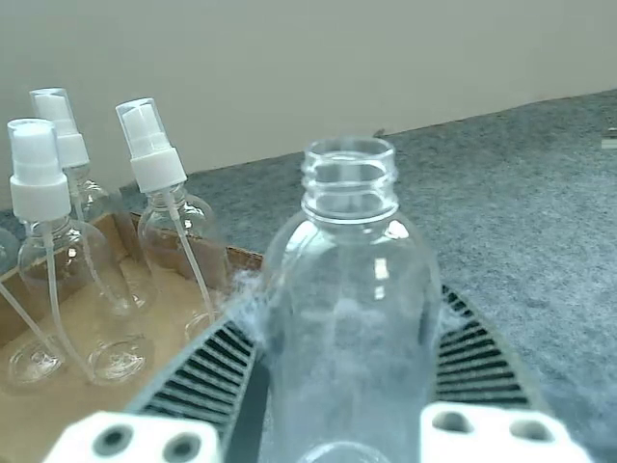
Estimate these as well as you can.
Prompt: Depth ordering question: the bottle located at <352, 319> in front of point <109, 137> relative to the camera?
Response: Yes

Prompt: Measure the straight-line distance from point <162, 234> to the bottle located at <352, 319>. Use a full sentence.
Response: The actual distance between point <162, 234> and the bottle located at <352, 319> is close to 146 mm.

Prompt: If you measured from the camera, would point <476, 288> or point <151, 76> be closer? Use a full sentence.
Response: Between point <476, 288> and point <151, 76>, the one closer to the camera is point <476, 288>.

Prompt: Guess how far point <256, 318> is from the lens. Use a full sentence.
Response: Looking through the camera, point <256, 318> is about 108 mm away.

